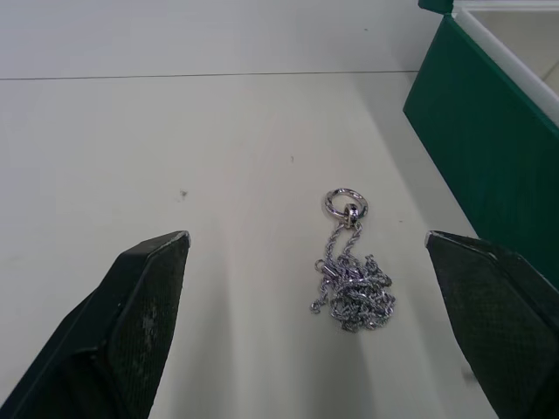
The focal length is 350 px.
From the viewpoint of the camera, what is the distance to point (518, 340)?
0.207ft

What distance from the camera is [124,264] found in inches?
2.86

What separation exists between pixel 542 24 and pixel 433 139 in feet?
0.250

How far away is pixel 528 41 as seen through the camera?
0.584 feet

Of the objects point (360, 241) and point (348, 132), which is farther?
point (348, 132)

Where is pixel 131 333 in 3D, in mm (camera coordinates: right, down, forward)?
(-27, 23, 62)

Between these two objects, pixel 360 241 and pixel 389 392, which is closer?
pixel 389 392

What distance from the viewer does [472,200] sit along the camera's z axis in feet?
0.522

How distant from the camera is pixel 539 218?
0.126m

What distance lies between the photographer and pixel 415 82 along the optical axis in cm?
19.8

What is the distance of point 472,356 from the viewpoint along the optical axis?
0.078 meters

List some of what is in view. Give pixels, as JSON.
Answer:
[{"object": "chain", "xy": [352, 285]}]

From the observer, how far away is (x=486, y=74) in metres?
0.147

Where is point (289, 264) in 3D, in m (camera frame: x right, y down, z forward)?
(0.004, 0.024, 0.145)

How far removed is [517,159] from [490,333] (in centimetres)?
9.1

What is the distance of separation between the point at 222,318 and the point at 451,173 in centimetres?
13.1

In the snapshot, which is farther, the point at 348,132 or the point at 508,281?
the point at 348,132

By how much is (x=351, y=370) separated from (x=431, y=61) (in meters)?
0.158
